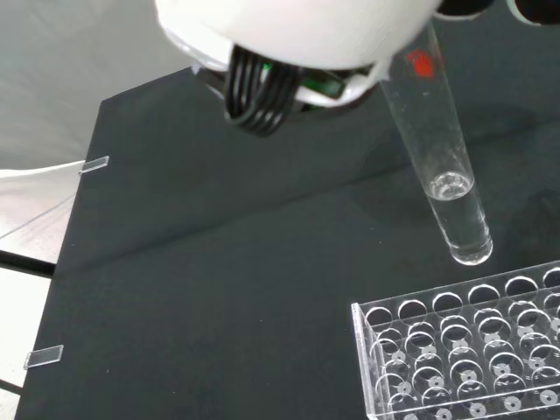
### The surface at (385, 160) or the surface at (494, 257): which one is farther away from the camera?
The surface at (385, 160).

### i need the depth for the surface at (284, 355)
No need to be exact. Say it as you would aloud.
Eighteen inches.

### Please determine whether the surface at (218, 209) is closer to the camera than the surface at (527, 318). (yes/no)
No.

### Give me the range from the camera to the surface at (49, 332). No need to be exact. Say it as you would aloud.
Twenty-three inches.

